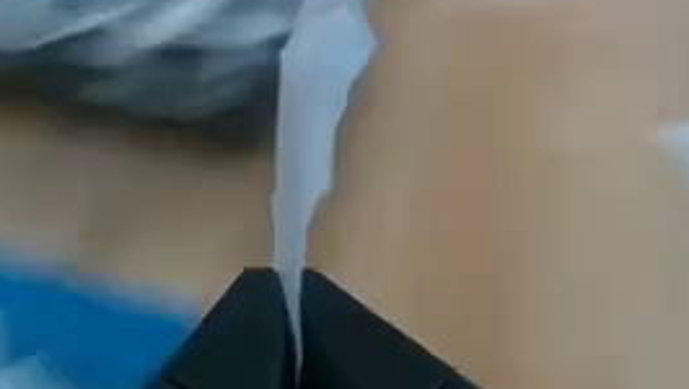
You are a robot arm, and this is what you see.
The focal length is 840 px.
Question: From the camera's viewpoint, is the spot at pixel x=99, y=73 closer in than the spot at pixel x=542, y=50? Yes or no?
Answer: Yes

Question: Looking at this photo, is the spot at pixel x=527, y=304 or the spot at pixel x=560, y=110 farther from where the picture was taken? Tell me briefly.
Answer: The spot at pixel x=560, y=110, I'd say.

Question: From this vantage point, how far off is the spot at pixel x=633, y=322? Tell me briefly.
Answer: About 9.3 in.

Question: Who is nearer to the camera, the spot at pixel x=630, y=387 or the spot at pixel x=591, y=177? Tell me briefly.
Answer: The spot at pixel x=630, y=387 is closest.

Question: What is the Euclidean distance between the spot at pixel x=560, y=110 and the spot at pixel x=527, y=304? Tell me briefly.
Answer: I get 2.8 in.

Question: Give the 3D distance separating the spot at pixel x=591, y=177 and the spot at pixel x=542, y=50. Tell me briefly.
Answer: My estimate is 2.1 in.

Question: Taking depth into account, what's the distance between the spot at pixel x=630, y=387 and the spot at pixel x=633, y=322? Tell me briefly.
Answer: The distance is about 0.7 in.

